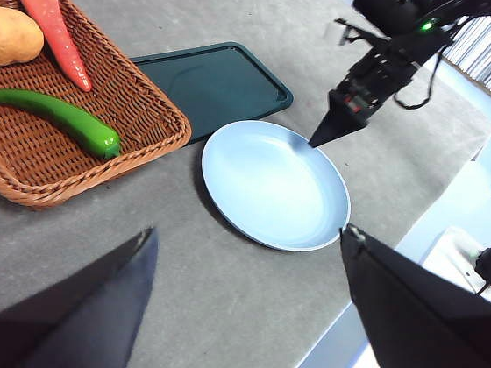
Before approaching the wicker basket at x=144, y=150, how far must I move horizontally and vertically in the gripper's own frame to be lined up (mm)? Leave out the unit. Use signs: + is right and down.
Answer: [-103, 55]
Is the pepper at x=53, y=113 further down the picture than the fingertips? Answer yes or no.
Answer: no
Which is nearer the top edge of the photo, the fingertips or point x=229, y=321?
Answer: the fingertips
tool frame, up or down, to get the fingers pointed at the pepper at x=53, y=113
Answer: down
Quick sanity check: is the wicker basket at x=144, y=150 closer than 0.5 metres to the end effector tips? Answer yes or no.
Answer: yes
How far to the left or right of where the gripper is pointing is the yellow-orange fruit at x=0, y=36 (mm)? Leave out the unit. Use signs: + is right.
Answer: -265
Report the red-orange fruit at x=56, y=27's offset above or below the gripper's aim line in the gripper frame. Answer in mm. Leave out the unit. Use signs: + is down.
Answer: -51
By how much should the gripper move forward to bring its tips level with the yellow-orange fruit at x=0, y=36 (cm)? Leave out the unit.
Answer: 32.6
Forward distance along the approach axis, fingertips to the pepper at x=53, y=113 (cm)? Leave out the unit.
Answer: 28.3
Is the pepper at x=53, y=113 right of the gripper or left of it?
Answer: left
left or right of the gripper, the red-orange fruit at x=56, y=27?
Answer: left
